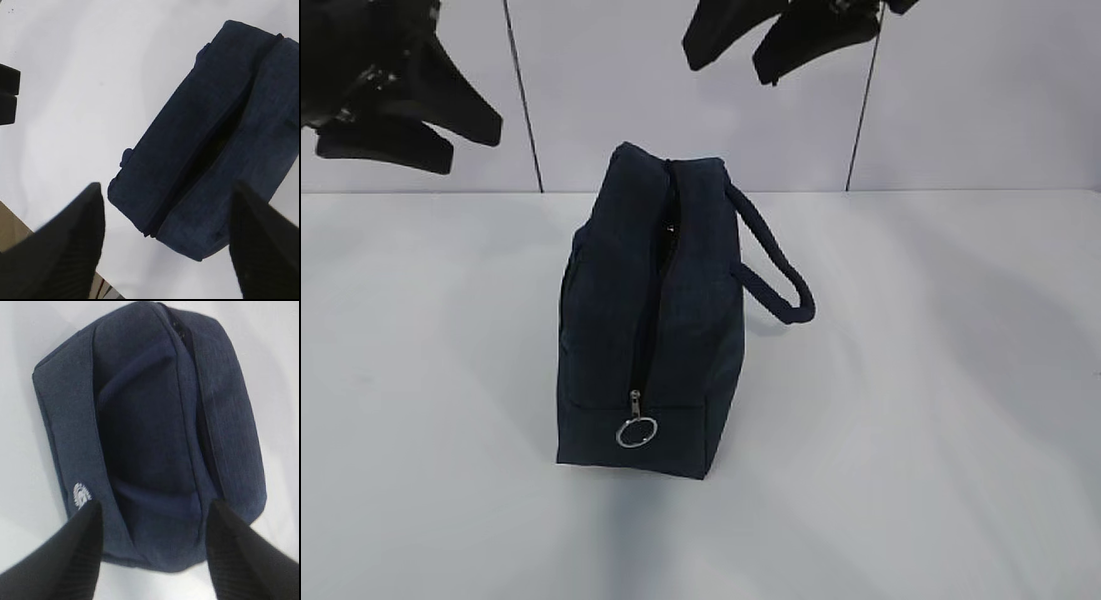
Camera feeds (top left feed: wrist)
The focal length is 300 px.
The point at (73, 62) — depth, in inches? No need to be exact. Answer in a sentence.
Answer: Along the camera's viewing axis, the point at (73, 62) is 22 in out.
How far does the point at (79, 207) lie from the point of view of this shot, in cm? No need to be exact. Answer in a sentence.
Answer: The range from the camera to the point at (79, 207) is 10 cm.
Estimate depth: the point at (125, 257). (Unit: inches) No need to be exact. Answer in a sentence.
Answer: From where the picture was taken, the point at (125, 257) is about 19 in away.
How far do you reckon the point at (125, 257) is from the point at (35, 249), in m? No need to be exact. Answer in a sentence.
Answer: The point at (125, 257) and the point at (35, 249) are 0.42 m apart.
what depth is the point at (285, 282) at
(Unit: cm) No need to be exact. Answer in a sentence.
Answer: Measured from the camera, the point at (285, 282) is 7 cm away.
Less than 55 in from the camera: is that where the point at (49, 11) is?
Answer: Yes
